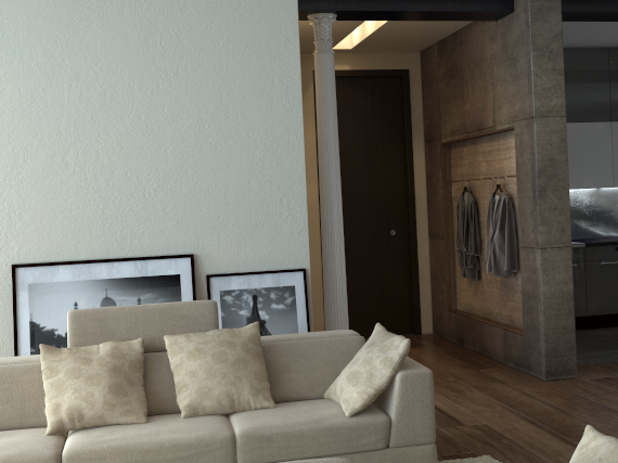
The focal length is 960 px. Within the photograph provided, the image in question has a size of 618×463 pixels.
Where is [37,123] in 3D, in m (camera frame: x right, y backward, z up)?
(-1.81, -6.62, 0.73)

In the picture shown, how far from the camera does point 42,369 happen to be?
5.02m

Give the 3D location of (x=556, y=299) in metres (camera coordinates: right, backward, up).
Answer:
(1.91, -7.28, -0.53)

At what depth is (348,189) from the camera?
1006 centimetres

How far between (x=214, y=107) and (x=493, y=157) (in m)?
2.80

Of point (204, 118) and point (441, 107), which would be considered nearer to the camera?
point (204, 118)

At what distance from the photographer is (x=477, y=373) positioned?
7.77 m

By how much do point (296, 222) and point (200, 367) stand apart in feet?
6.78

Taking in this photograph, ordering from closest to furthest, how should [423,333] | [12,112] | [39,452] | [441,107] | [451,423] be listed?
1. [39,452]
2. [451,423]
3. [12,112]
4. [441,107]
5. [423,333]

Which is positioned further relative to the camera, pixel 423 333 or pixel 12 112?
pixel 423 333

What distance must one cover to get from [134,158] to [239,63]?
98 cm

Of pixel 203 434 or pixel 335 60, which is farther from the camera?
pixel 335 60

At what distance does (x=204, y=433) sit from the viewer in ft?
15.4

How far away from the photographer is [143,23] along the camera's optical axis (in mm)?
6718

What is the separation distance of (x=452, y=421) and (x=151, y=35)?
331cm

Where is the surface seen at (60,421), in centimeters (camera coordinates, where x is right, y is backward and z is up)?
(-120, -484, -92)

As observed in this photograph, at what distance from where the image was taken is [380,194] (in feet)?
33.2

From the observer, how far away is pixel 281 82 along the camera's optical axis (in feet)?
22.6

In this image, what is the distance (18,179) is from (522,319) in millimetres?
4086

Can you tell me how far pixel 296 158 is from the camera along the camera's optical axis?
692cm

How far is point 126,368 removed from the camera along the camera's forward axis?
16.6 feet

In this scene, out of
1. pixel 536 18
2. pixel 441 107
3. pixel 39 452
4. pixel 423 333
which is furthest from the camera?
pixel 423 333

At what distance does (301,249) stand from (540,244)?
1.84 metres
